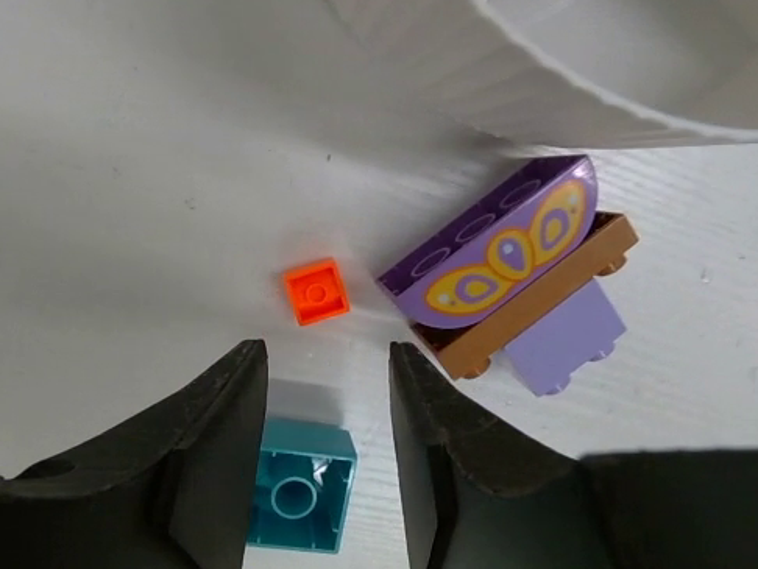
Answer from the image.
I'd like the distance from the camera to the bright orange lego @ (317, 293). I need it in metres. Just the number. 0.183
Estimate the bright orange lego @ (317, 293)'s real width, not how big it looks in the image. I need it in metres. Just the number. 0.016
